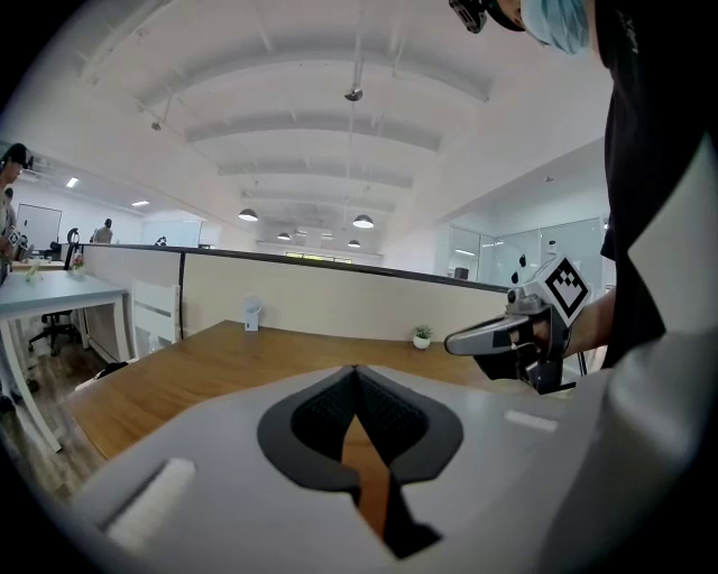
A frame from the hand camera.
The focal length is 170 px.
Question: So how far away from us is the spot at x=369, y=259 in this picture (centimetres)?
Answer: ~620.3 cm

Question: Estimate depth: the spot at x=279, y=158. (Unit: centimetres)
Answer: ~330.0 cm

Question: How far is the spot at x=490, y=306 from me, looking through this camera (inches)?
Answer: ~27.8 in

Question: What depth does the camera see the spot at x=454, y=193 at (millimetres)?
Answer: ~2351 mm

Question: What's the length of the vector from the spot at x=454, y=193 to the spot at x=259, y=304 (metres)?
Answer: ~3.055 m

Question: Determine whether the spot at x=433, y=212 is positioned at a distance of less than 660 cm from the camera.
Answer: yes

